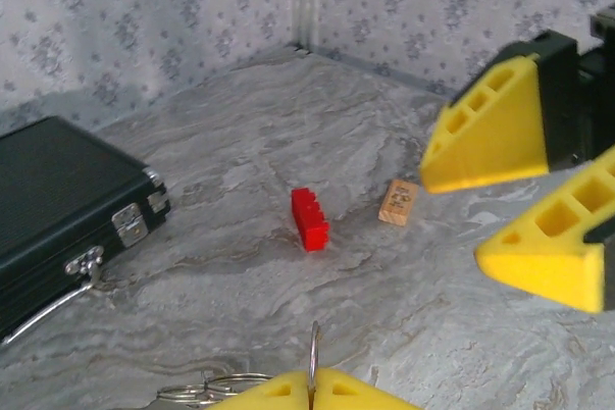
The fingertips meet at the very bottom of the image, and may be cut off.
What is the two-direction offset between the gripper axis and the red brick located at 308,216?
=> right by 0.1 cm, down by 7.6 cm
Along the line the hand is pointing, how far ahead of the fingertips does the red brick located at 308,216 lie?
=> 30.2 cm
